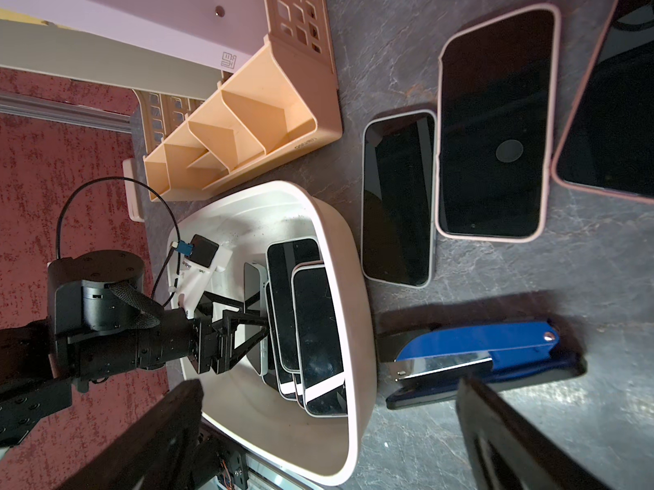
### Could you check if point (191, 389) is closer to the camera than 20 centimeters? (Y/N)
Y

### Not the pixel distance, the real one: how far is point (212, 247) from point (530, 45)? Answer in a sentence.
That's roughly 36.1 centimeters.

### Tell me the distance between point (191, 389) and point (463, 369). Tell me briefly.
Just about 21.3 centimeters.

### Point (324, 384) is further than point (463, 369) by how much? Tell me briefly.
Close to 7.8 centimeters.

